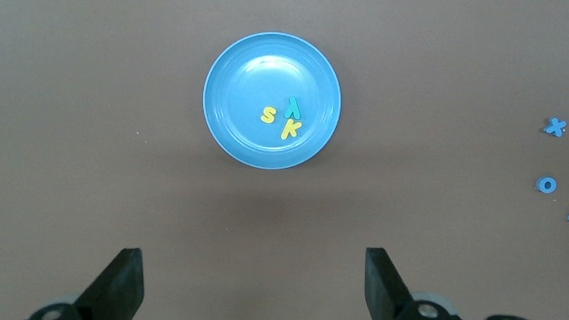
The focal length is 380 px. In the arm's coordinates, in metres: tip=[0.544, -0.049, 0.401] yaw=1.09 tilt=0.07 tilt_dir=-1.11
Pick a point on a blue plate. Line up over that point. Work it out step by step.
Blue plate: at (272, 95)
Where the gripper would land: (283, 116)
Offset right in the image ~ -0.016 m
Offset up in the image ~ 0.031 m
Image right, in the arm's axes = (cos(yaw), sin(yaw)) = (cos(1.09), sin(1.09)) = (0.462, 0.887)
Image up, in the arm's axes = (-sin(yaw), cos(yaw)) = (-0.887, 0.462)
Move = offset right * image right + offset up * image up = -0.016 * (0.462, 0.887) + 0.031 * (-0.887, 0.462) = (-0.035, 0.000) m
New position = tip + move = (0.544, -0.049) + (-0.035, 0.000) = (0.509, -0.049) m
Distance to move = sqrt((-0.035)**2 + 0.000**2) = 0.035 m
Lined up to begin with (within 0.02 m)? 0.035 >= 0.02, so no
